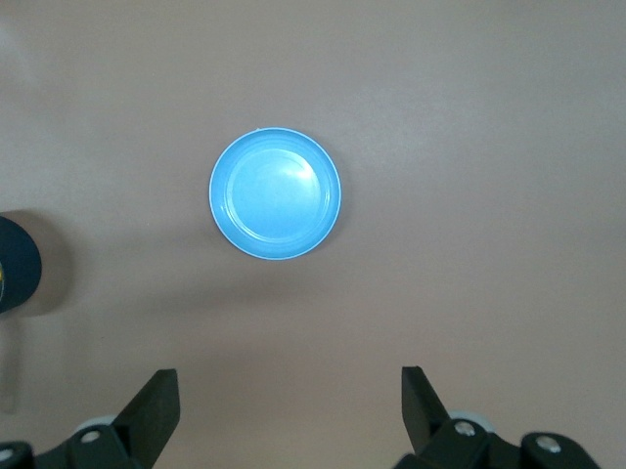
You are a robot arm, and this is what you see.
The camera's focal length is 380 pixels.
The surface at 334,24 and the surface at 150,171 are 35.4 cm apart.
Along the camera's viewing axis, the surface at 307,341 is 62.1 cm out.
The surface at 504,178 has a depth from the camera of 58.4 cm.
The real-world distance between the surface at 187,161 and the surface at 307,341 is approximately 34.4 cm.
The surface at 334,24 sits 55.1 cm from the camera.
